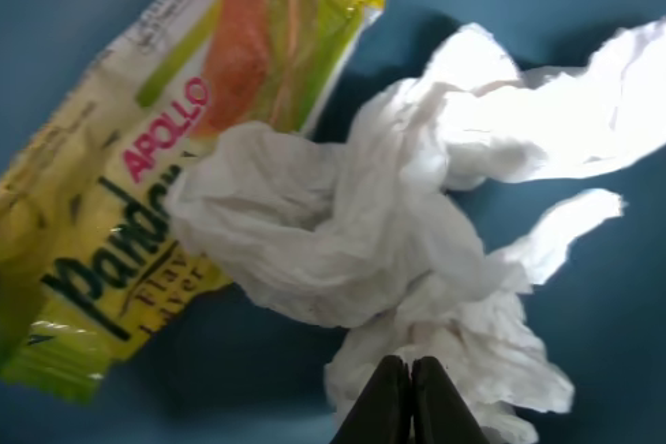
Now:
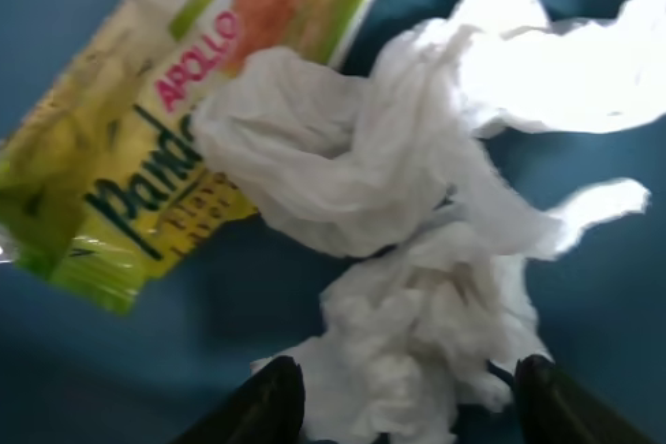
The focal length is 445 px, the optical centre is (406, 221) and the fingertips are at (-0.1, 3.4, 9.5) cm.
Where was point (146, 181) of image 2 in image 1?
[113, 256]
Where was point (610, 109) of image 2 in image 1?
[589, 154]
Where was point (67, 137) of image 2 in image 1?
[24, 219]
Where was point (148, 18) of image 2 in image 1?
[113, 90]
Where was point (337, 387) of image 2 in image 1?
out of view
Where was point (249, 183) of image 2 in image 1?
[229, 263]
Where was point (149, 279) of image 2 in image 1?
[115, 361]
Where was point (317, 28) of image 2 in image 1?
[290, 91]
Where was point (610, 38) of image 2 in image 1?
[581, 90]
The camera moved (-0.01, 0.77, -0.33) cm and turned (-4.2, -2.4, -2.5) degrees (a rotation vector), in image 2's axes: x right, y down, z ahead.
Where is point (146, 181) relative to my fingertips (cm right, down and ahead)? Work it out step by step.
Match in image 1: (113, 256)
Lens distortion: small
Without the rotation = (113, 256) rotated by (4.2, 2.4, 2.5) degrees = (139, 211)
Shift in y = 211 - 181 = 30 px
Pixels from centre = 211 - 221 = -10 px
Depth = (focal length * move down - pixels from centre * move ahead) / shift = (445 * 0.77 - (-10) * (-0.33)) / 30 = (342.65 - 3.3) / 30 = 339.35 / 30 = 11.3 cm
Right of the camera = (x - centre x) * depth / focal length = (146 - 406) * 11.3 / 445 = -6.6 cm
Down from the camera = (y - centre y) * depth / focal length = (181 - 221) * 11.3 / 445 = -1.0 cm
Offset = (right, down, depth) - fingertips = (-6.6, -1.0, 11.3) - (-0.1, 3.4, 9.5) = (-6.5, -4.4, 1.8) cm
Between the fingers? no
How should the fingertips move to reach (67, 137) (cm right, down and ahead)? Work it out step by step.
Match in image 1: (24, 219)
Lens distortion: small
Without the rotation = (24, 219) rotated by (4.2, 2.4, 2.5) degrees = (55, 171)
Shift in y = 171 - 137 = 34 px
Pixels from centre = 171 - 221 = -50 px
Depth = (focal length * move down - pixels from centre * move ahead) / shift = (445 * 0.77 - (-50) * (-0.33)) / 34 = (342.65 - 16.5) / 34 = 326.15 / 34 = 9.6 cm
Right of the camera = (x - centre x) * depth / focal length = (67 - 406) * 9.6 / 445 = -7.3 cm
Down from the camera = (y - centre y) * depth / focal length = (137 - 221) * 9.6 / 445 = -1.8 cm
Offset = (right, down, depth) - fingertips = (-7.3, -1.8, 9.6) - (-0.1, 3.4, 9.5) = (-7.2, -5.2, 0.1) cm
Between the fingers? no
